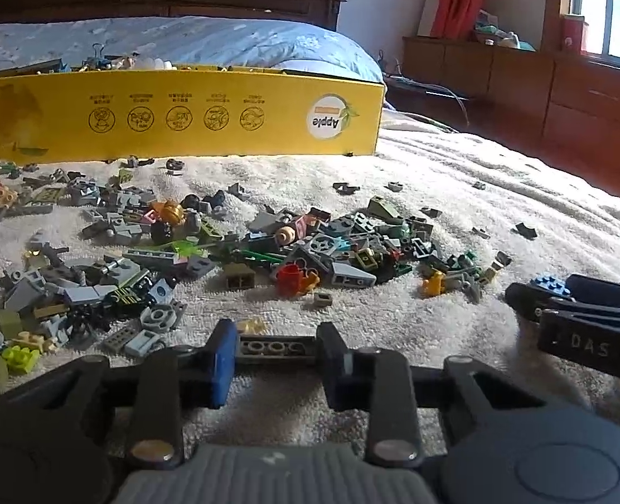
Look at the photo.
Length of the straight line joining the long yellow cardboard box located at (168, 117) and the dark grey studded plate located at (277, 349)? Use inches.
12.9
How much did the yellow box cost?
I can't tell from the photo.
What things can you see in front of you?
I can see a pile of small plastic building pieces, a yellow box, a pale blanket, a bed with blue bedding and wooden furniture.
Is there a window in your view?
Yes, at the upper right.
